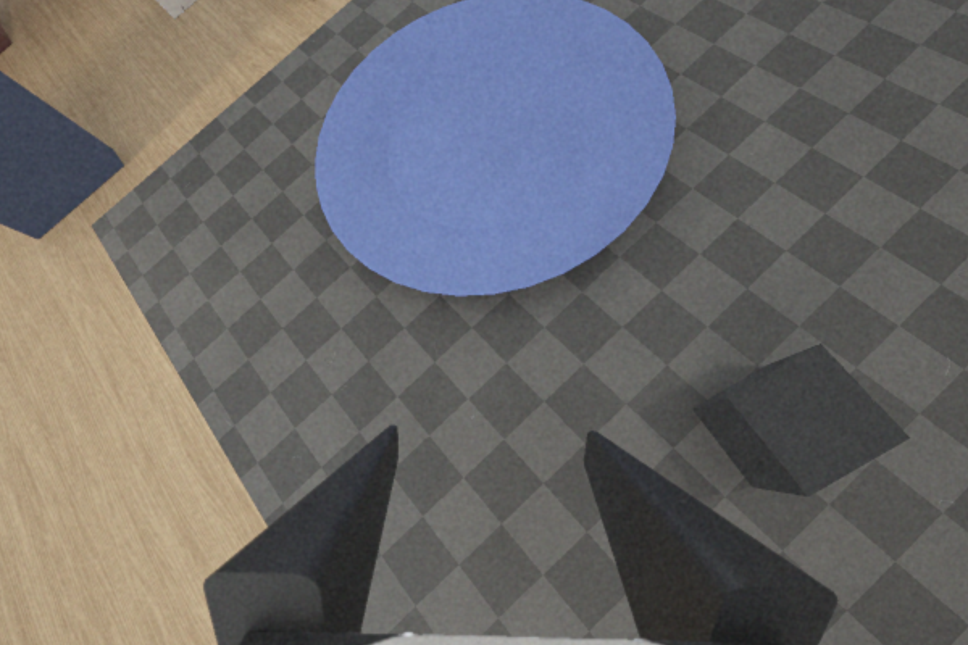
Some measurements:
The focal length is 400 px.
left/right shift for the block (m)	right: 0.126
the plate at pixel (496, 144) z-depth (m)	0.274
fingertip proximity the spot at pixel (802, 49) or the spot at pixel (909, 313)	spot at pixel (909, 313)
